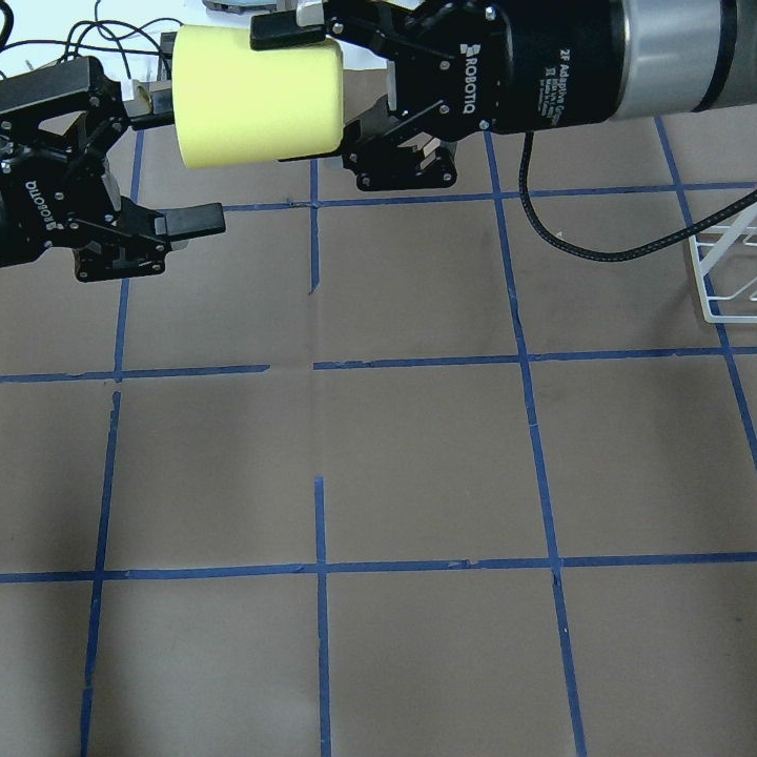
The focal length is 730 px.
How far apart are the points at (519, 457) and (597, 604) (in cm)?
17.0
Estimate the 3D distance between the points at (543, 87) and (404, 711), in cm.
59.1
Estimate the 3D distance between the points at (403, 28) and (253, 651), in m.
0.60
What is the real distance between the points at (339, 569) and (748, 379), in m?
0.52
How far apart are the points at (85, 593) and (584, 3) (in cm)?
70.4
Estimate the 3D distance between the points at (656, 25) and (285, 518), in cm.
59.1
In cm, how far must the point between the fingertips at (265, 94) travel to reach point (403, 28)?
8.1
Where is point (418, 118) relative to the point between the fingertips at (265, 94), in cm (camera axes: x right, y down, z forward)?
8.3, 1.6, -0.7
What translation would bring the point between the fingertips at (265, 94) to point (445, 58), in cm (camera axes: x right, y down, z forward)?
9.1, -0.3, -3.8
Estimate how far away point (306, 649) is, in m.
0.75
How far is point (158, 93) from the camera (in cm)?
39.1
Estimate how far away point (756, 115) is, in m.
1.00
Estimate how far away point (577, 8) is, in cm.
34.8
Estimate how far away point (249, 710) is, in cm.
73.3
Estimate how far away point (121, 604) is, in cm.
78.0
